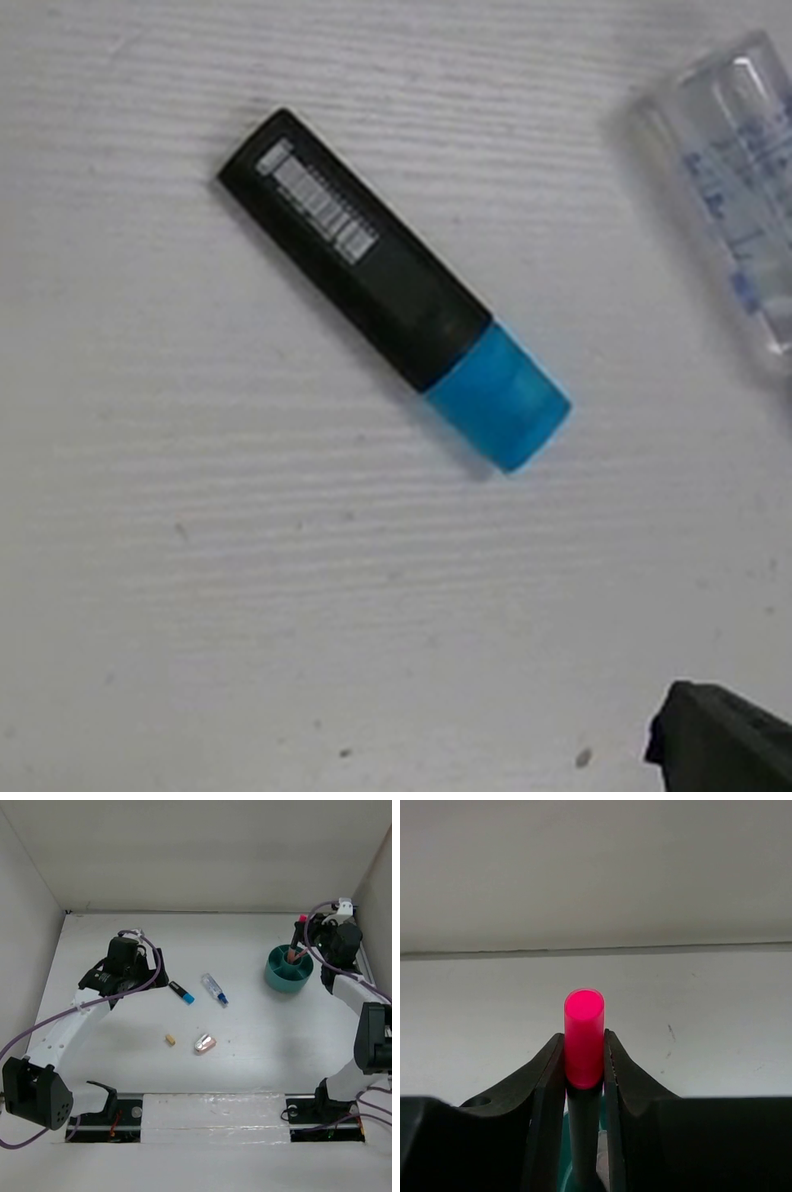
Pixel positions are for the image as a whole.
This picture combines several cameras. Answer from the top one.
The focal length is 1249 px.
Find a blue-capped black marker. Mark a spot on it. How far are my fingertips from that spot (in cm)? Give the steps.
Where the fingertips would meet: at (287, 710), depth ≈ 14.9 cm
Blue-capped black marker: at (392, 287), depth ≈ 30.2 cm
Ahead = object depth − fingertip depth = 30.2 − 14.9 = 15.3 cm
Right of the fingertips ≈ 1.9 cm
Down from the fingertips ≈ -8.6 cm
Distance = √(ahead² + right² + down²) = √(15.3² + 1.9² + (-8.6)²) = 17.7 cm
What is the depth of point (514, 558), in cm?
33.6
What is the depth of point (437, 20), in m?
0.312
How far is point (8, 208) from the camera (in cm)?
28.8
